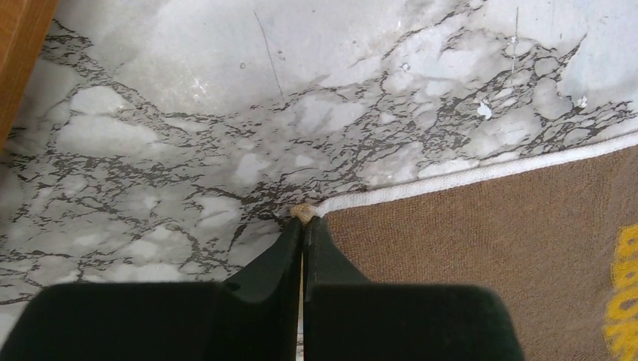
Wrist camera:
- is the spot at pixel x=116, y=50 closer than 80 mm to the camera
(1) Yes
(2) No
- 2
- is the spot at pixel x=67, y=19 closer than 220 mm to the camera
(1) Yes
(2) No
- 1
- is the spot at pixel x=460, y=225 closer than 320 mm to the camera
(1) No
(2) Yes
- 2
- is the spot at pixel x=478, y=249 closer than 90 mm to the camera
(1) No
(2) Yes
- 1
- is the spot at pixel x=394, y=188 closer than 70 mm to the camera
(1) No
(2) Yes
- 1
